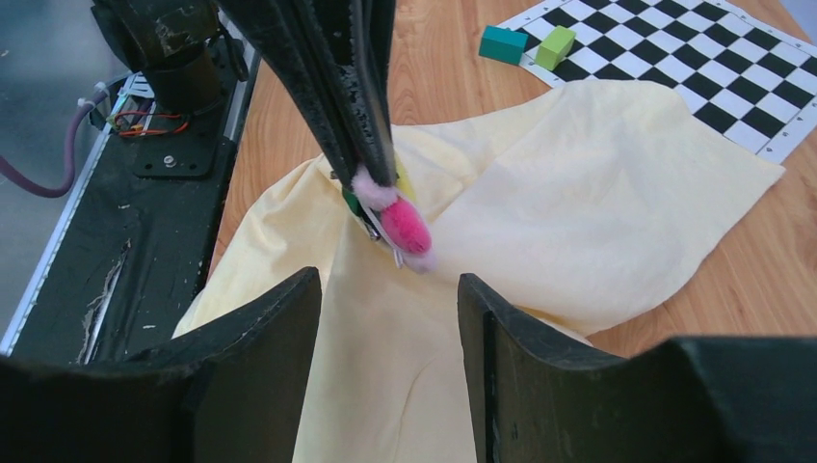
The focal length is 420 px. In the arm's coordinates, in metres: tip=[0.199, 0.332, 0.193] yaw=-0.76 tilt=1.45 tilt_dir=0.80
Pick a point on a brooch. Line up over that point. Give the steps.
Brooch: pixel (405, 229)
Going straight down, the gripper lands at: (387, 279)
Offset right in the picture ≈ 0.004 m
Offset up in the picture ≈ 0.001 m
Picture right, in the arm's axes = (cos(yaw), sin(yaw)) = (cos(-0.76), sin(-0.76)) = (0.725, -0.689)
Picture up, in the arm's axes = (-sin(yaw), cos(yaw)) = (0.689, 0.725)
Move = offset right × picture right + offset up × picture up = 0.004 × (0.725, -0.689) + 0.001 × (0.689, 0.725) = (0.004, -0.002) m
New position = tip + move = (0.199, 0.332) + (0.004, -0.002) = (0.203, 0.330) m
Length of the move = √(0.004² + (-0.002)²) = 0.004 m
Lined up before the move (within 0.02 m)? 0.004 < 0.02, so yes
